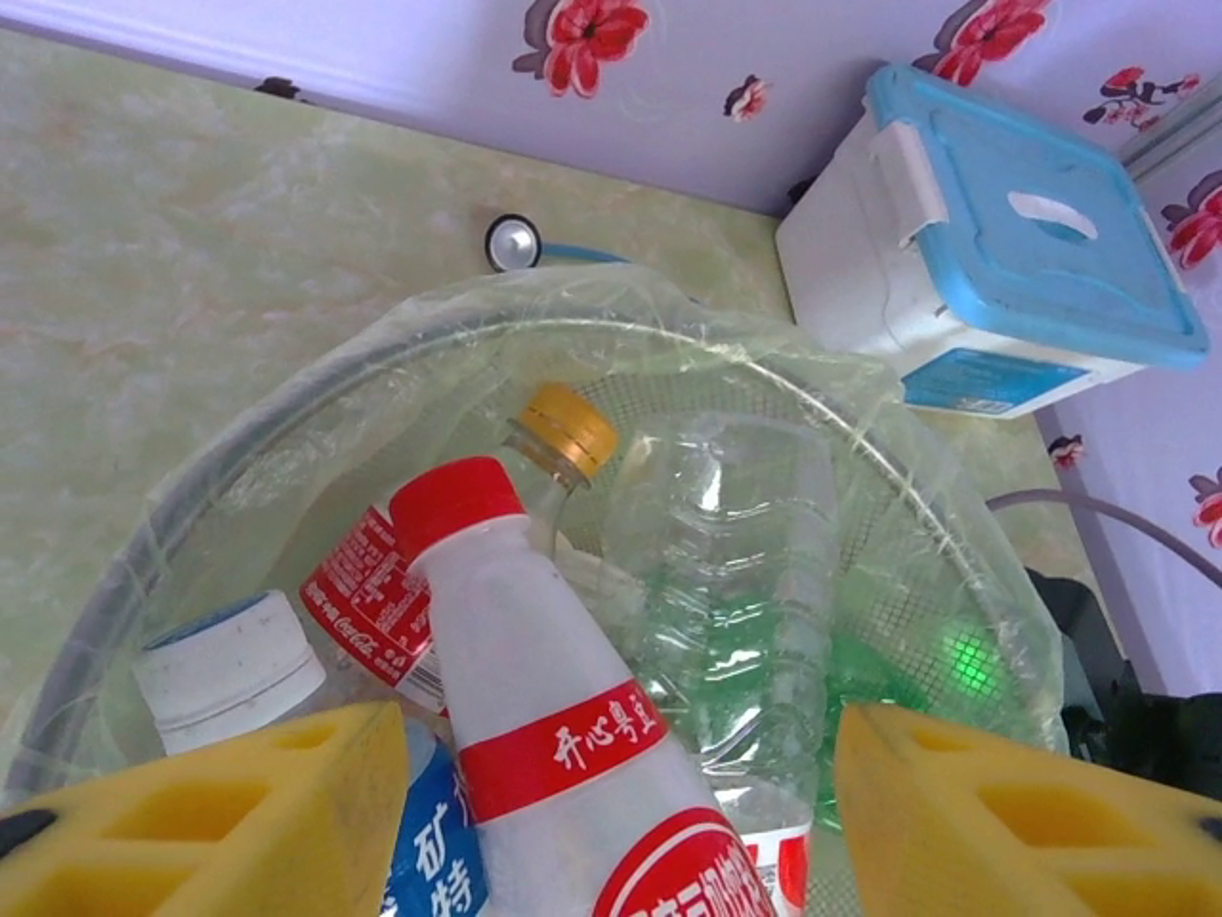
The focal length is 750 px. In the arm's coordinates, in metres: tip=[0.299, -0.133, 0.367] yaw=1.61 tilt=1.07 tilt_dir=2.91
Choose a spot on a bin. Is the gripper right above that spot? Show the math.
Bin: pixel (191, 497)
Going straight down, the gripper lands at: (463, 751)
Error right in the image ≈ -0.060 m
Error up in the image ≈ 0.043 m
Image right, in the arm's axes = (cos(yaw), sin(yaw)) = (cos(1.61), sin(1.61)) = (-0.039, 0.999)
Image up, in the arm's axes = (-sin(yaw), cos(yaw)) = (-0.999, -0.039)
Move = error right * image right + error up * image up = -0.060 * (-0.039, 0.999) + 0.043 * (-0.999, -0.039) = (-0.041, -0.062) m
Goal = tip + move = (0.299, -0.133) + (-0.041, -0.062) = (0.258, -0.195) m
Length of the move = sqrt((-0.041)^2 + (-0.062)^2) = 0.074 m
Lined up (within 0.02 m)? 0.074 >= 0.02, so no
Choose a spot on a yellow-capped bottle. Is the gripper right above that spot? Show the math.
Yellow-capped bottle: pixel (568, 430)
Going straight down, the gripper lands at: (463, 751)
Error right in the image ≈ 0.028 m
Error up in the image ≈ 0.094 m
Image right, in the arm's axes = (cos(yaw), sin(yaw)) = (cos(1.61), sin(1.61)) = (-0.039, 0.999)
Image up, in the arm's axes = (-sin(yaw), cos(yaw)) = (-0.999, -0.039)
Move = error right * image right + error up * image up = 0.028 * (-0.039, 0.999) + 0.094 * (-0.999, -0.039) = (-0.095, 0.024) m
Goal = tip + move = (0.299, -0.133) + (-0.095, 0.024) = (0.204, -0.109) m
Length of the move = sqrt((-0.095)^2 + 0.024^2) = 0.098 m
Lined up (within 0.02 m)? 0.098 >= 0.02, so no
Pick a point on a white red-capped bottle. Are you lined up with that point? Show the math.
White red-capped bottle: pixel (514, 648)
Going straight down, the gripper lands at: (463, 751)
Error right in the image ≈ 0.007 m
Error up in the image ≈ 0.021 m
Image right, in the arm's axes = (cos(yaw), sin(yaw)) = (cos(1.61), sin(1.61)) = (-0.039, 0.999)
Image up, in the arm's axes = (-sin(yaw), cos(yaw)) = (-0.999, -0.039)
Move = error right * image right + error up * image up = 0.007 * (-0.039, 0.999) + 0.021 * (-0.999, -0.039) = (-0.021, 0.006) m
Goal = tip + move = (0.299, -0.133) + (-0.021, 0.006) = (0.278, -0.127) m
Length of the move = sqrt((-0.021)^2 + 0.006^2) = 0.022 m
Lined up (within 0.02 m)? 0.022 >= 0.02, so no
